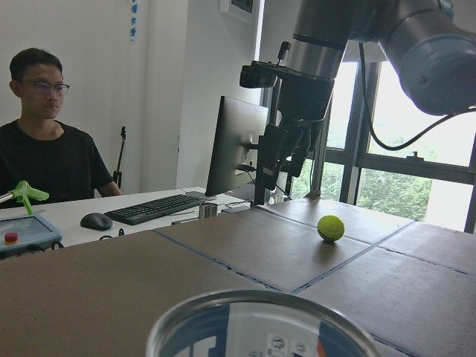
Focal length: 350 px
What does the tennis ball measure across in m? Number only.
0.06

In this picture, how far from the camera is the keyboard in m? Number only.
1.26

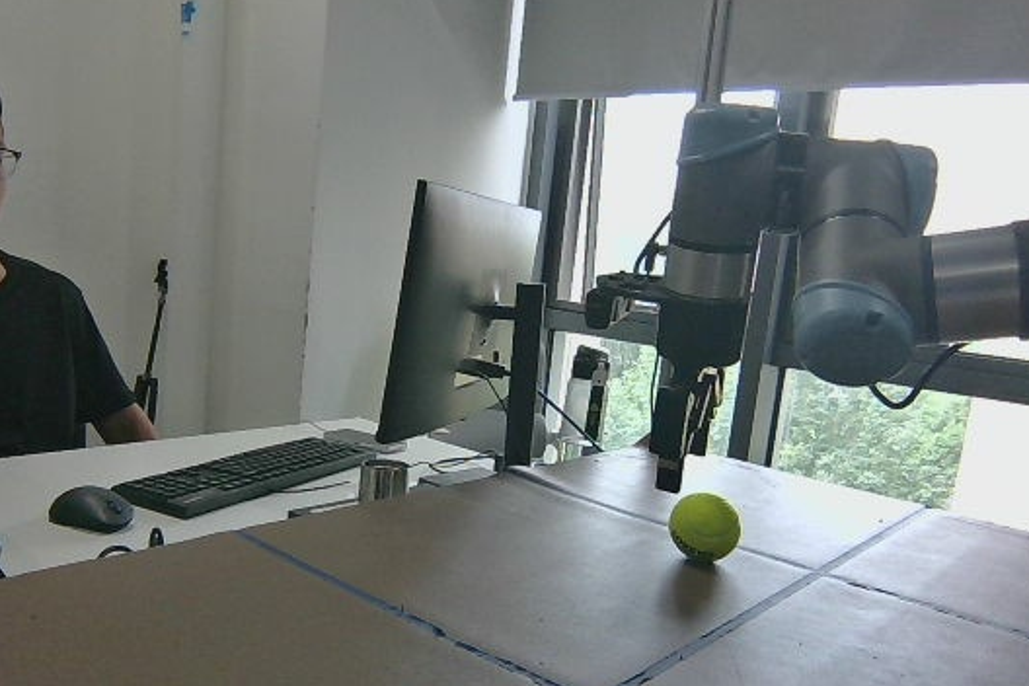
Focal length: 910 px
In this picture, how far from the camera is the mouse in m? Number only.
1.10

